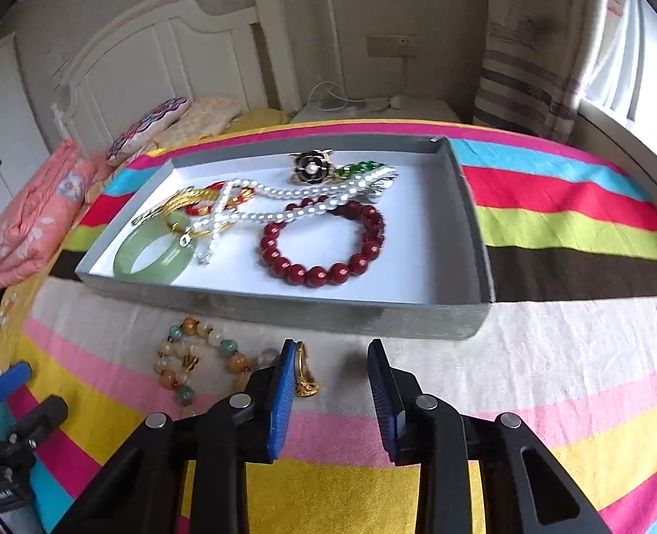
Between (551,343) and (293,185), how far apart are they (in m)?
0.22

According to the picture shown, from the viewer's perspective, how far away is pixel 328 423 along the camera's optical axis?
109mm

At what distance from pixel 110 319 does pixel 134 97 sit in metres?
1.31

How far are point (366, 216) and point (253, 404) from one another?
137 mm

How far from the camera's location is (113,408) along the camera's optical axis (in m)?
0.12

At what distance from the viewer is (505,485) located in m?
0.04

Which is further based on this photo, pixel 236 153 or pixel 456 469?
pixel 236 153

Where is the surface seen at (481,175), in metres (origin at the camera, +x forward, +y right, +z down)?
(0.219, 0.138, -0.085)

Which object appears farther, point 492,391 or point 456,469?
point 492,391

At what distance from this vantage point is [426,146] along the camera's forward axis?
0.21 meters

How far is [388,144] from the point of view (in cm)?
22.3

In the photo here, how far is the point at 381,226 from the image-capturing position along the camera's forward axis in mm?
168

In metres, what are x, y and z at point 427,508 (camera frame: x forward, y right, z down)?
(0.037, 0.019, 0.047)

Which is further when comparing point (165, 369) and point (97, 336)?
point (97, 336)

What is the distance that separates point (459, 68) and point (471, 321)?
1.01m

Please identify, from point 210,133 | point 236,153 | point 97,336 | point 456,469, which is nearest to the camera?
point 456,469

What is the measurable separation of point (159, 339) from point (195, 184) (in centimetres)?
18.4

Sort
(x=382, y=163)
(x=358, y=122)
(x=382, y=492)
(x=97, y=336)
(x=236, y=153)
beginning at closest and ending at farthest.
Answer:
1. (x=382, y=492)
2. (x=97, y=336)
3. (x=382, y=163)
4. (x=236, y=153)
5. (x=358, y=122)

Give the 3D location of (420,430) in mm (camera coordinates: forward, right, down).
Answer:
(64, 25, 44)

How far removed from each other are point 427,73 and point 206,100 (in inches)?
31.51

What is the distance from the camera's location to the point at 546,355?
109 millimetres

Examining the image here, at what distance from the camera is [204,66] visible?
79.4cm

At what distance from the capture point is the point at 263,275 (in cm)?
16.8
